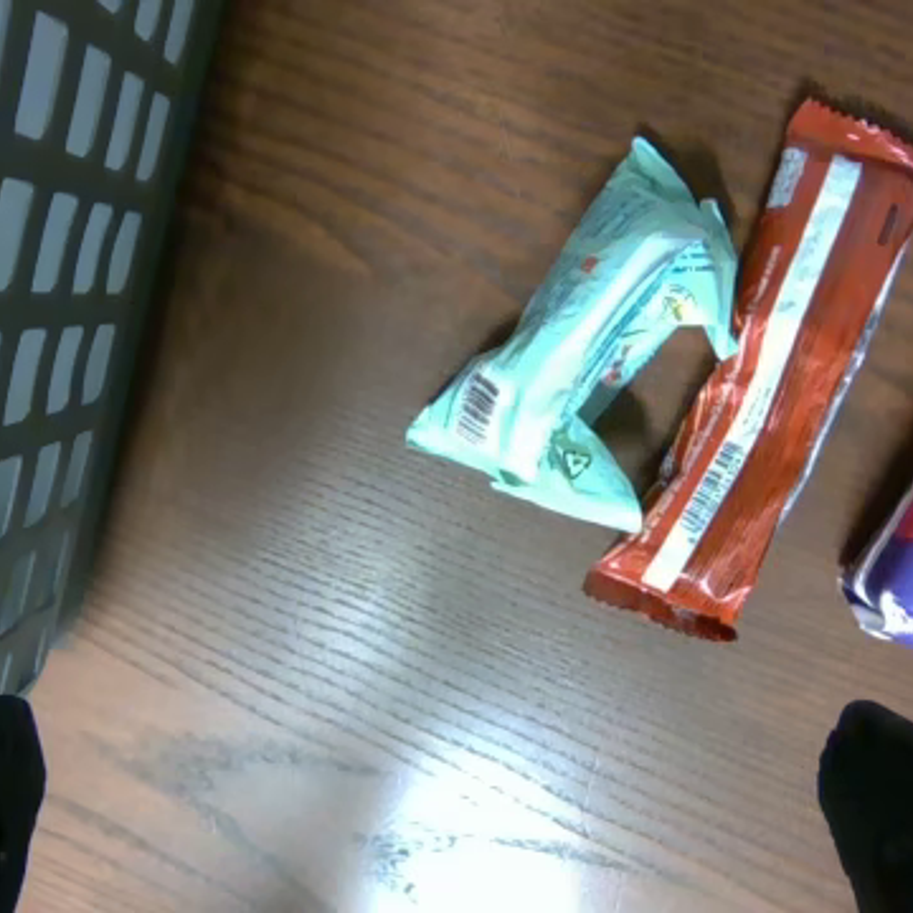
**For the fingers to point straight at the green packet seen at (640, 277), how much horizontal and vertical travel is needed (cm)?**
Right: 6.3 cm, up: 1.4 cm

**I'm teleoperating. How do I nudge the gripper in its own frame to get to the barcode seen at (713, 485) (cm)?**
Right: 9.2 cm, down: 5.1 cm, forward: 16.1 cm

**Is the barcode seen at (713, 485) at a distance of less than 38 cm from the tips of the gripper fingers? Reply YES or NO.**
YES

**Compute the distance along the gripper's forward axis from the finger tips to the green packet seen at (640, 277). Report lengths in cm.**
16.7 cm

